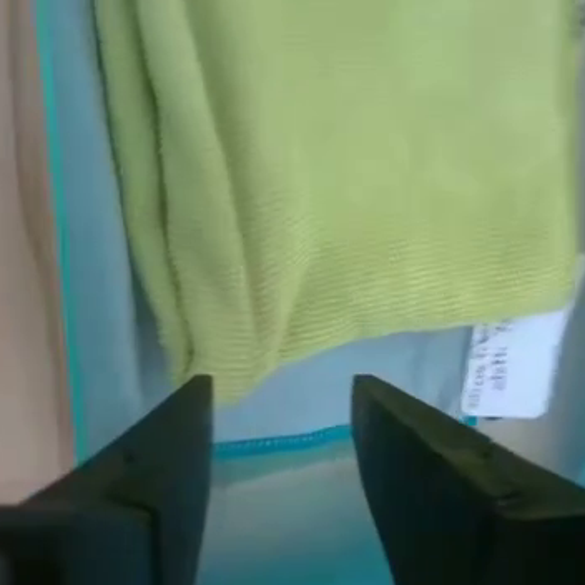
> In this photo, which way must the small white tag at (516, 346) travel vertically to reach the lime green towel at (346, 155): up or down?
up
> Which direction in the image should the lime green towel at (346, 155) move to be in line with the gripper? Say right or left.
left
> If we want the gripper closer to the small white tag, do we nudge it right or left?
right
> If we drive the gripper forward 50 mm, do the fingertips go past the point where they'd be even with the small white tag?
no
